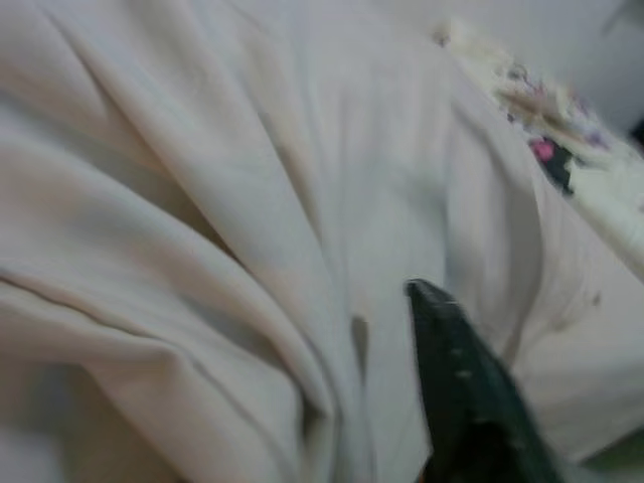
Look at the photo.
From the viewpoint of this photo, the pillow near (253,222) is 87 mm away.
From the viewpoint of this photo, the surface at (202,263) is 79 mm away.
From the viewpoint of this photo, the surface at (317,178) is 115 mm away.
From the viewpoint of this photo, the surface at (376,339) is 114 mm away.
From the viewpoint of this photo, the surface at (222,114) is 96 mm away.
